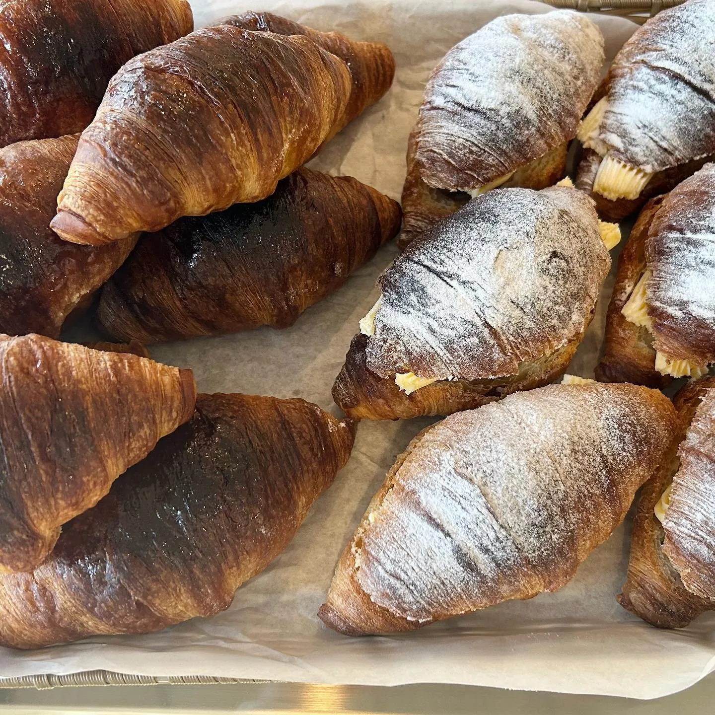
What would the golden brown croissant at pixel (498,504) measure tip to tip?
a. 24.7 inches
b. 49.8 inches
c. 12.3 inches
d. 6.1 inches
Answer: d
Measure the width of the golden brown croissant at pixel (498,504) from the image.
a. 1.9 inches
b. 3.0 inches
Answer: b
